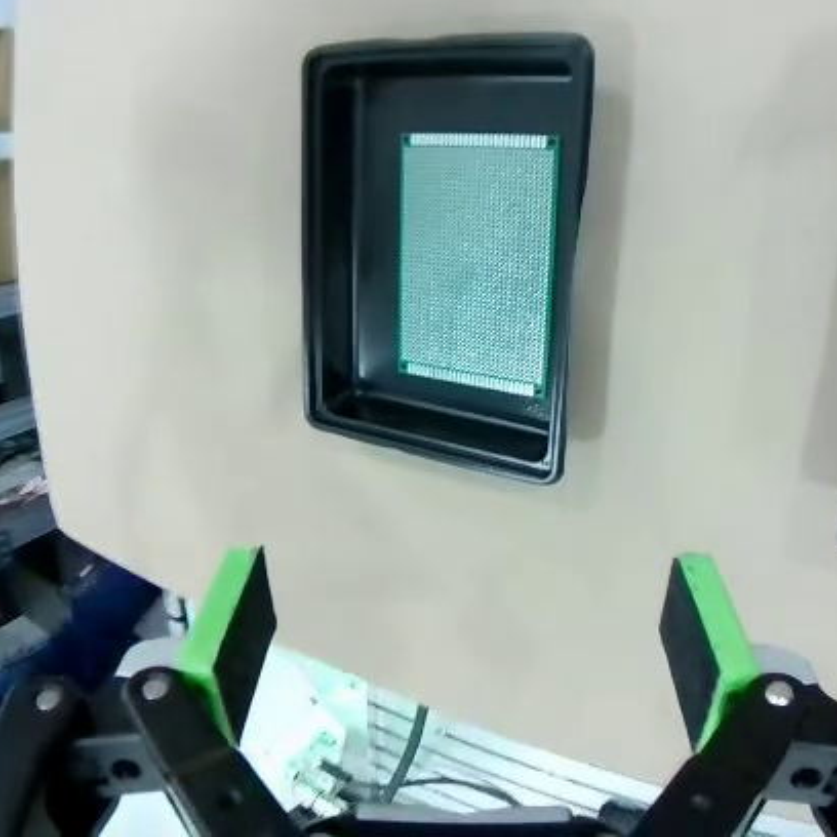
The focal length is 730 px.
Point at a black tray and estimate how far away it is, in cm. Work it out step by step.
Pixel: (378, 97)
Opposite edges: (448, 37), (448, 460)
Size in the image = 460 − 37 = 423 px
True size ≈ 19.0 cm
Depth = focal length × true size ÷ size in the image = 730 × 19.0 ÷ 423 = 32.8 cm
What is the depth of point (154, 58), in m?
0.41
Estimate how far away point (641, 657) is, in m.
0.35
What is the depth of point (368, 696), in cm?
64.6
